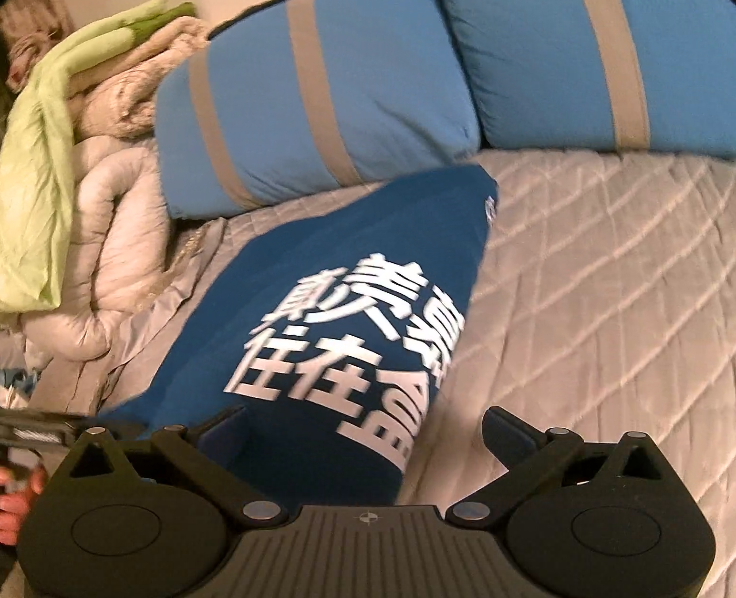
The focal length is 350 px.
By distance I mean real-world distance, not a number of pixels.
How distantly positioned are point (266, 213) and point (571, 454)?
58.8cm

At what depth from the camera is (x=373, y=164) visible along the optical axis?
1.519 ft

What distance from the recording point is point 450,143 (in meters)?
0.40

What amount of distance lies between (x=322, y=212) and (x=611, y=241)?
37.2cm

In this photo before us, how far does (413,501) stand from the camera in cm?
17.2

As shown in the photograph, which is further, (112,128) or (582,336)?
(112,128)

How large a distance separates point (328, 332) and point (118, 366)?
436 mm

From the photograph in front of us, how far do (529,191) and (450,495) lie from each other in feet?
0.97

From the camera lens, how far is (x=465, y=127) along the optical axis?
38.9 centimetres

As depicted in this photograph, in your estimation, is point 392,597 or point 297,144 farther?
point 297,144

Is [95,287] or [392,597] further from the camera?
[95,287]

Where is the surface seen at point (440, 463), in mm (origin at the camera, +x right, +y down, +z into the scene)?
(41, 92, 184)

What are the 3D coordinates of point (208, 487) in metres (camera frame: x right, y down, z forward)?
(-0.032, 0.038, 0.060)

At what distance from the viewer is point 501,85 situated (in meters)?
0.34

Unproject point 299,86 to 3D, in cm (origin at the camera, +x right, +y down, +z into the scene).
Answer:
(-9.3, -29.5, 42.5)

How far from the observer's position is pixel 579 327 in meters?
0.21

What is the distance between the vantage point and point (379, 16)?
349 millimetres

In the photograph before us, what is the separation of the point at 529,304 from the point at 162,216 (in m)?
0.63

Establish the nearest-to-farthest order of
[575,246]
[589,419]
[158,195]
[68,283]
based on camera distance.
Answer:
[589,419] → [575,246] → [68,283] → [158,195]

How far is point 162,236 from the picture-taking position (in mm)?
587

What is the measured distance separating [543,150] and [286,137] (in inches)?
13.65

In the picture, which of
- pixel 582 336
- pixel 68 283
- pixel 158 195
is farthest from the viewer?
pixel 158 195

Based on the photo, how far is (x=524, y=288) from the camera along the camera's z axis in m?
0.25
